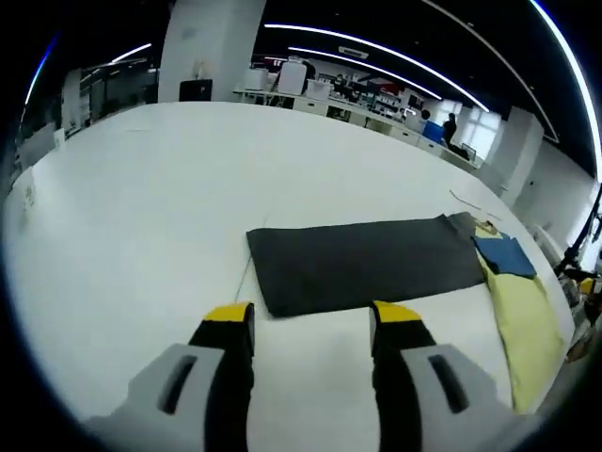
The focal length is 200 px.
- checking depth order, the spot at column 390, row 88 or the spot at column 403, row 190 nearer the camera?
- Should be the spot at column 403, row 190.
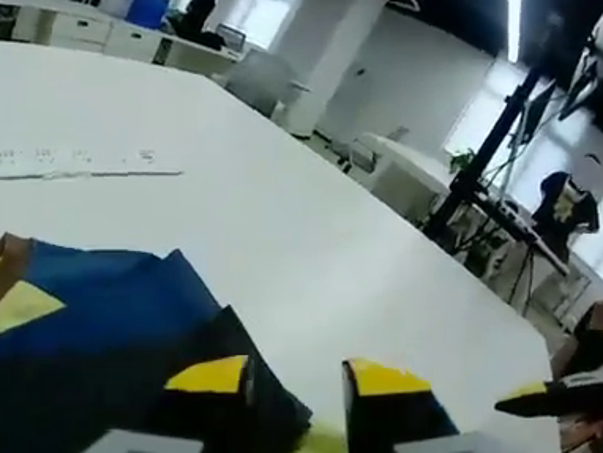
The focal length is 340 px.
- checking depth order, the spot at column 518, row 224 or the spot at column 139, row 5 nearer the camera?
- Should be the spot at column 518, row 224.
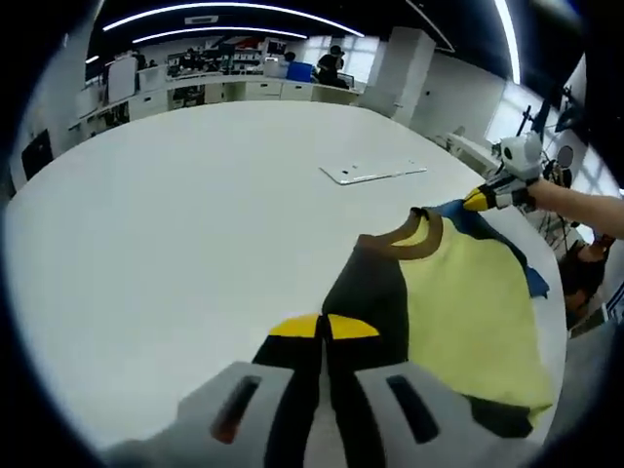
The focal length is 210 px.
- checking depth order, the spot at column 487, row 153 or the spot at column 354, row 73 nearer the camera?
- Should be the spot at column 487, row 153.
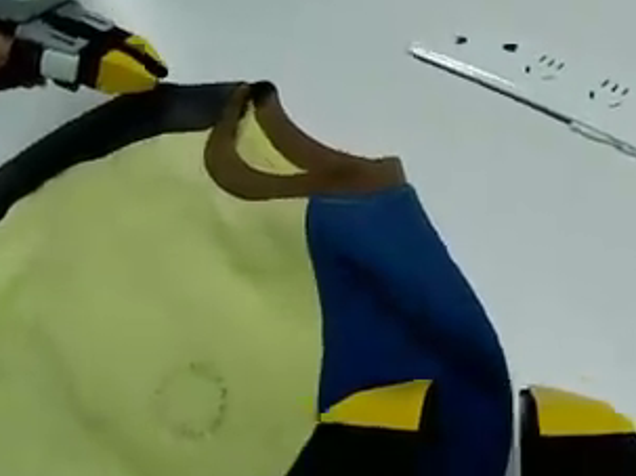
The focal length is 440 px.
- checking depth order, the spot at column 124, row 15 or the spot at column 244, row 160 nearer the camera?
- Should be the spot at column 244, row 160.
